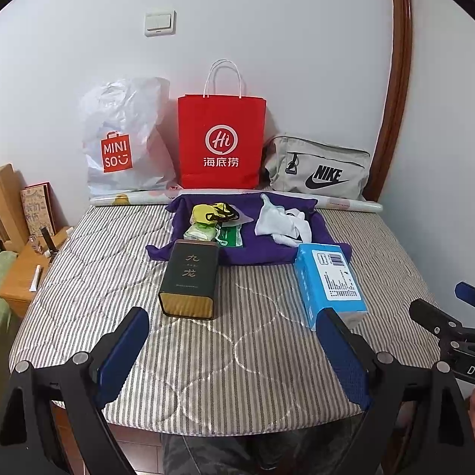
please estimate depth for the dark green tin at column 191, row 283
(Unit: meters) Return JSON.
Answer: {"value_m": 0.323}
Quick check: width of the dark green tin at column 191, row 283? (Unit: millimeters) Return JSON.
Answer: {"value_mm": 78}
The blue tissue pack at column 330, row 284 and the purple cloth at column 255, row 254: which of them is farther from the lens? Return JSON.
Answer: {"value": "purple cloth"}
